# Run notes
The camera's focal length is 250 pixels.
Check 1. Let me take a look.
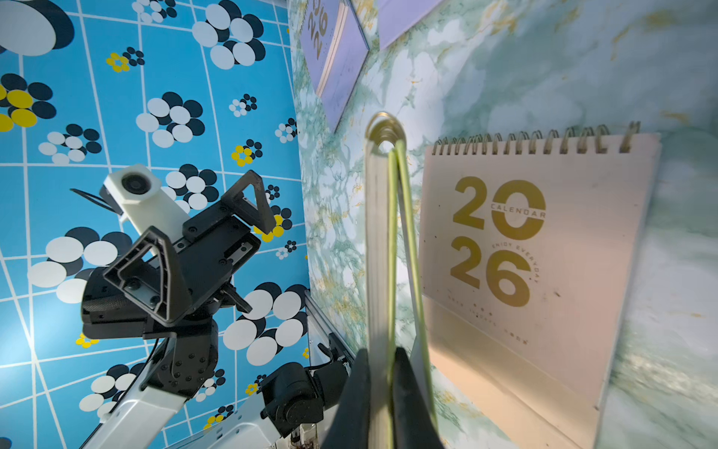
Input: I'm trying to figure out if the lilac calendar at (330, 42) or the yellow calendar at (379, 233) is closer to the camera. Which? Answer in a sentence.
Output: That's the yellow calendar.
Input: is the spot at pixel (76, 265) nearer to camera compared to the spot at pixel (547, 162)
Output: no
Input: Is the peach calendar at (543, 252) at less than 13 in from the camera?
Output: yes
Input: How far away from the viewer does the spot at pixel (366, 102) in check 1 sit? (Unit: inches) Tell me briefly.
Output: 13.0 in from the camera.
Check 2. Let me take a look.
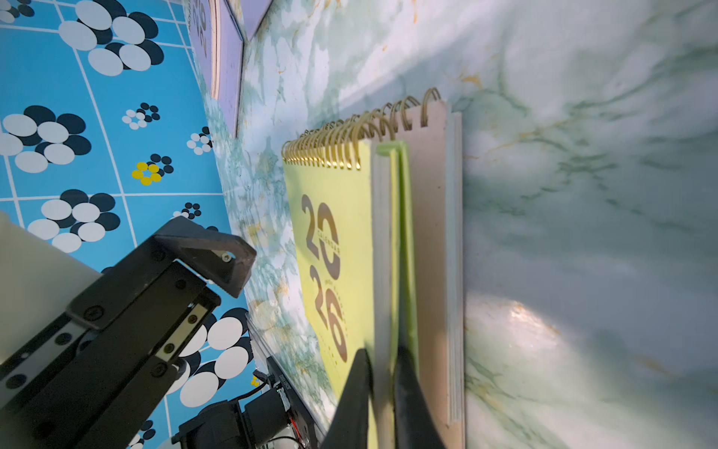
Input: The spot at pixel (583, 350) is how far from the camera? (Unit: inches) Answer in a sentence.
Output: That's 3.3 in.
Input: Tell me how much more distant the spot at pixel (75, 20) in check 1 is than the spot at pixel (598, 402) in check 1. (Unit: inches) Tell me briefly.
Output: Just about 12.2 in.
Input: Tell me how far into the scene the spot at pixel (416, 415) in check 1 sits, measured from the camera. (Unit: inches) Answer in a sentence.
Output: I'd estimate 2.4 in.
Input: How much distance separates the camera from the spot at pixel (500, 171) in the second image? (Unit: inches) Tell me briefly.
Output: Around 3.7 in.
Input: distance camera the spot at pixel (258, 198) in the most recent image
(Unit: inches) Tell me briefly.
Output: Estimated at 13.7 in.
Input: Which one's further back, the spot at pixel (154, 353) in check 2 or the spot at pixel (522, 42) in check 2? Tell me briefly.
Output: The spot at pixel (154, 353) in check 2, I'd say.
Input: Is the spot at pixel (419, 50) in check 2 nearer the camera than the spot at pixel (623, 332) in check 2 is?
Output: no
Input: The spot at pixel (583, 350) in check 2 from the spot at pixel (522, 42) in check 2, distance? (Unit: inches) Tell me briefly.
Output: Looks like 3.8 in.
